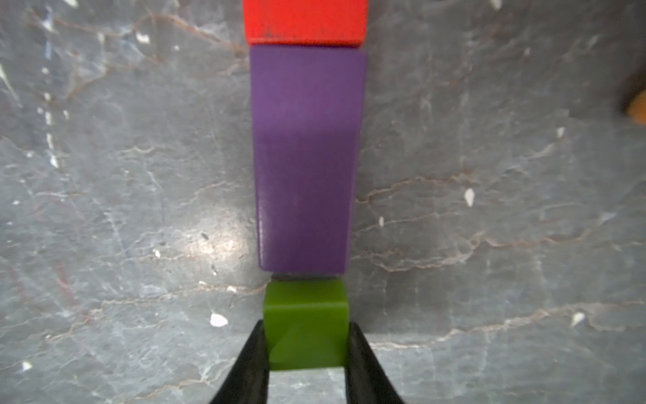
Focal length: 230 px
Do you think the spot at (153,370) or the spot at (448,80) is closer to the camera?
the spot at (448,80)
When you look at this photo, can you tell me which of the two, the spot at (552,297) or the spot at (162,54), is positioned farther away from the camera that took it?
the spot at (552,297)
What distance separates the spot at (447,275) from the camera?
0.093 metres
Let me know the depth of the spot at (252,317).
0.099 metres
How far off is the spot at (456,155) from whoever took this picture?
0.078 metres
